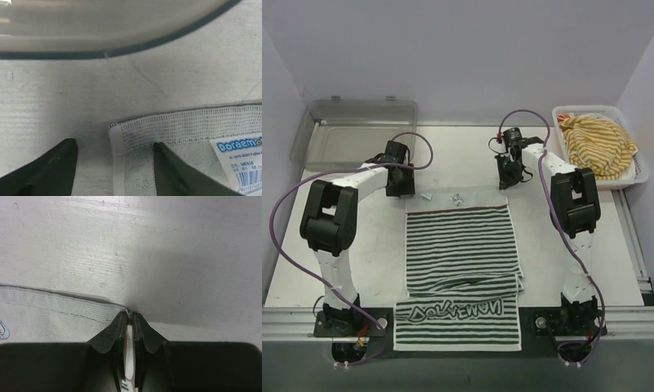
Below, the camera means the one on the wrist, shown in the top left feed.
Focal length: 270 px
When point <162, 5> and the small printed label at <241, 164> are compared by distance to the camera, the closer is point <162, 5>.
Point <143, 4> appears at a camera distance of 13.0 cm.
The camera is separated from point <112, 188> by 16.3 cm.
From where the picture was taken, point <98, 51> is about 13.5 cm away.
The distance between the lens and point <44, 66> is 13.4 cm.
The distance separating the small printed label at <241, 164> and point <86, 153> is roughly 9.3 cm.
